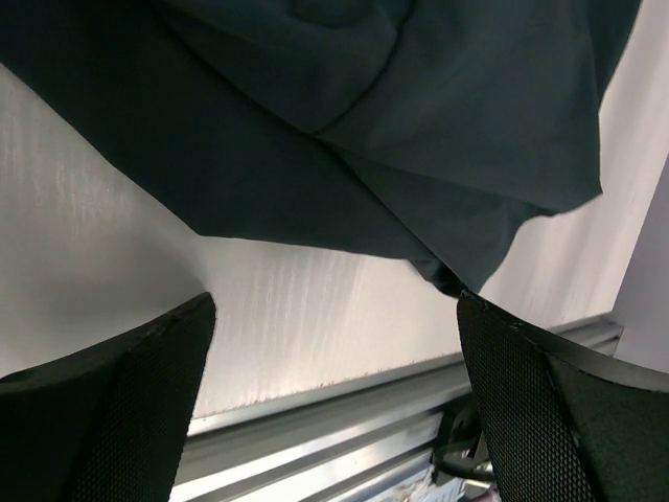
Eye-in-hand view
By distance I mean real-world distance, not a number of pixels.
(1) Length of the straight line joining pixel (x=317, y=145) and pixel (x=529, y=337)?
Solution: Approximately 9.6 centimetres.
(2) From where the camera stands, is pixel (x=529, y=337) or pixel (x=186, y=362) closer?
Solution: Pixel (x=529, y=337) is nearer the lens.
(3) Which sits closer to the camera, pixel (x=539, y=318) or pixel (x=444, y=339), in this frame?
Solution: Pixel (x=444, y=339), I think.
